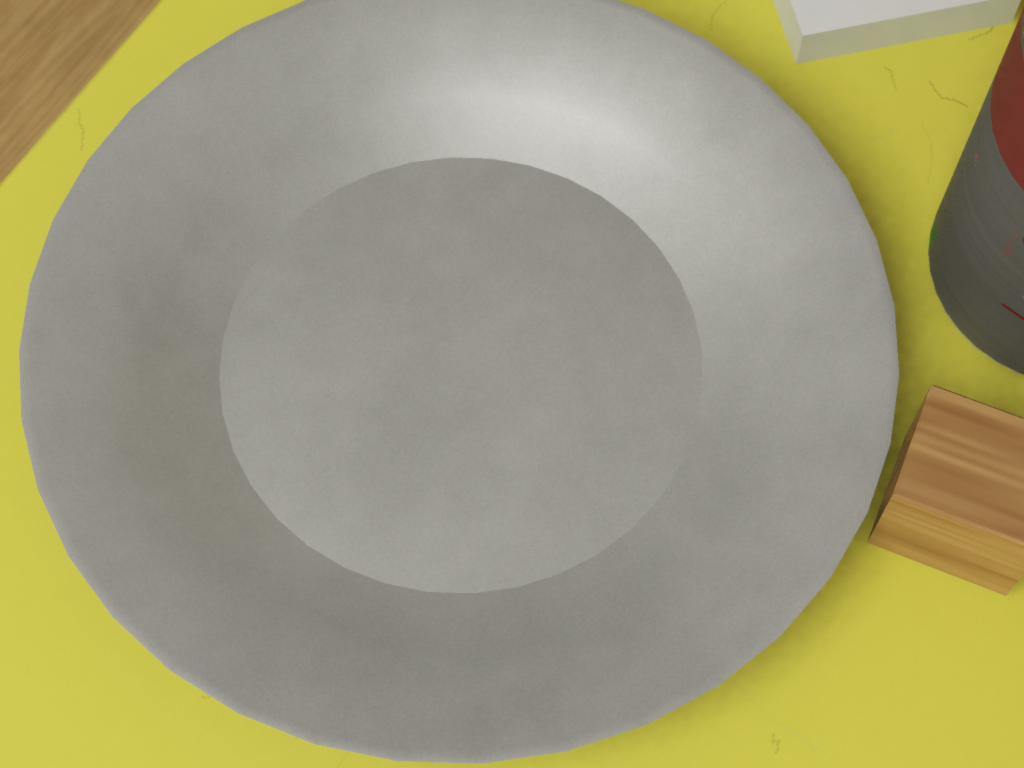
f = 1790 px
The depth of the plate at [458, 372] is 0.480 metres.
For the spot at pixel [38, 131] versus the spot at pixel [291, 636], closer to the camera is the spot at pixel [291, 636].
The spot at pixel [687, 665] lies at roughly 0.427 metres from the camera.
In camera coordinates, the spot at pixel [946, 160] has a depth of 0.513 metres.
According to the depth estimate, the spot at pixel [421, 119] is 0.509 metres from the camera.
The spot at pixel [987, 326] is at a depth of 0.471 metres.
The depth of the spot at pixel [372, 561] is 0.457 metres.
